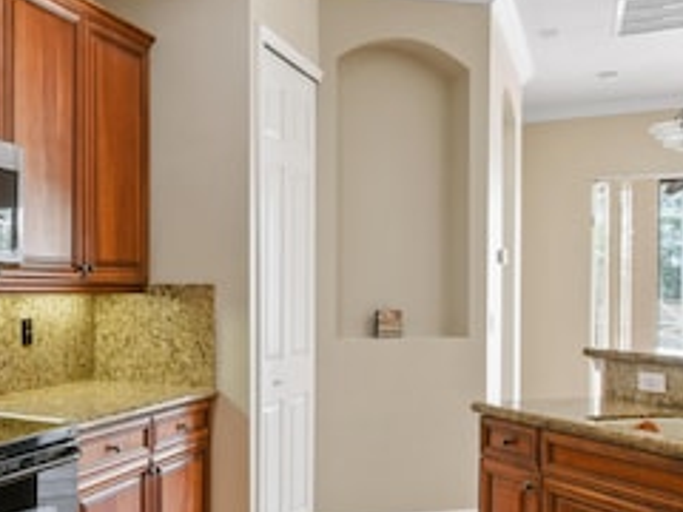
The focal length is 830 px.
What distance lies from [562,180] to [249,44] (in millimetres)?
5081

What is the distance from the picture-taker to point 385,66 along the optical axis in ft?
15.6

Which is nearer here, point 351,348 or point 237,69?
point 237,69

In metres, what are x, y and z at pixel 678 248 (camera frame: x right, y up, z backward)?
(2.64, 0.02, -7.90)

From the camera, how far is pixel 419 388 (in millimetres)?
4631

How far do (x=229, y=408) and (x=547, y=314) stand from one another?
16.4 ft

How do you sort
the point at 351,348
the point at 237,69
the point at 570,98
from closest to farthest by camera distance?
the point at 237,69, the point at 351,348, the point at 570,98

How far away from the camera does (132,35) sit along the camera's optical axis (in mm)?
3398

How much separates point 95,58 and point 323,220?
62.5 inches

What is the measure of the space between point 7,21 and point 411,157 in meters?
2.62

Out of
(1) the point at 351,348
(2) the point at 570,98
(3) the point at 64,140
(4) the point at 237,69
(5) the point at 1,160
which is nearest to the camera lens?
(5) the point at 1,160

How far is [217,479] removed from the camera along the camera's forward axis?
341cm

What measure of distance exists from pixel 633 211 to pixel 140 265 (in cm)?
554

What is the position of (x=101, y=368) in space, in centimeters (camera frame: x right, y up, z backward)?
(-106, -49, -352)

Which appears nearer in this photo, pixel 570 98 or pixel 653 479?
pixel 653 479

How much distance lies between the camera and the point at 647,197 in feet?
26.0

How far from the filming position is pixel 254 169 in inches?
136

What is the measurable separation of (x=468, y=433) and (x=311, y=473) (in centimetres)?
99

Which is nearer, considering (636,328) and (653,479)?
(653,479)

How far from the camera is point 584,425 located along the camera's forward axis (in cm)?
284

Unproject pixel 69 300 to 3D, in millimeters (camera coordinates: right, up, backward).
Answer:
(-1163, -185, -3410)

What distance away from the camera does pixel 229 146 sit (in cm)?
342

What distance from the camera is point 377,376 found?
4521mm
